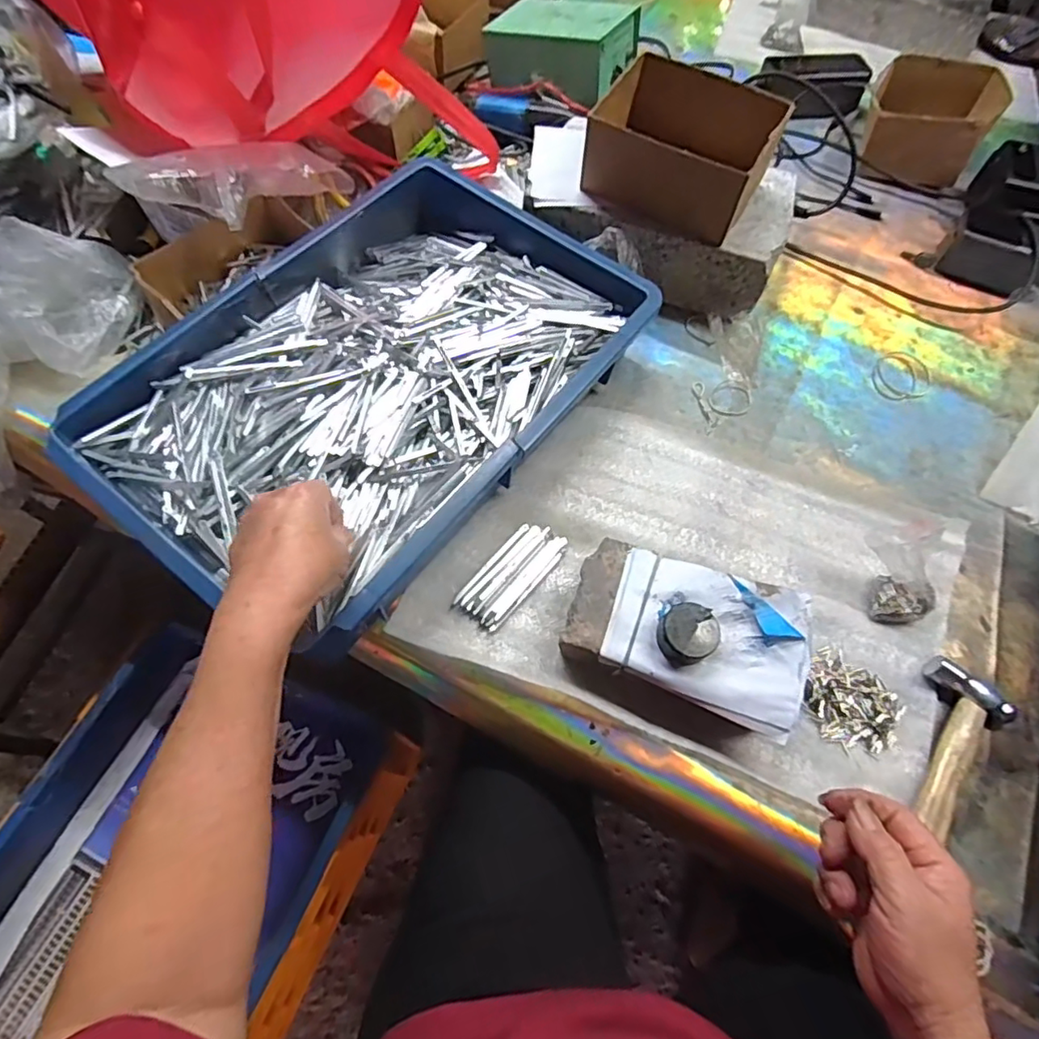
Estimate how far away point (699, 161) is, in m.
0.510
